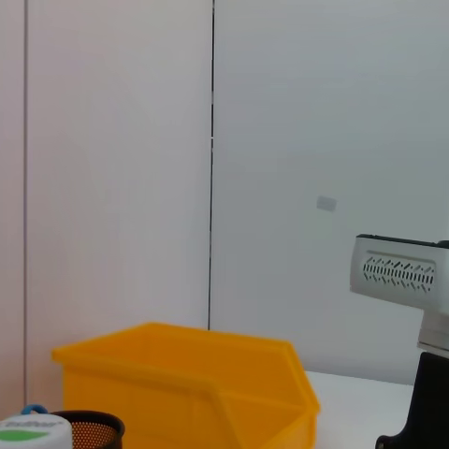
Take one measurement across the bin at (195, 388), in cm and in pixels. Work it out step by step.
Real span ≈ 23.2 cm
Edges: (64, 386), (310, 386)
Apparent span = 310 - 64 = 246 px
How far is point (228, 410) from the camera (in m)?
0.452
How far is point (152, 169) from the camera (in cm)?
79.6
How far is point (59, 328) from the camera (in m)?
0.632
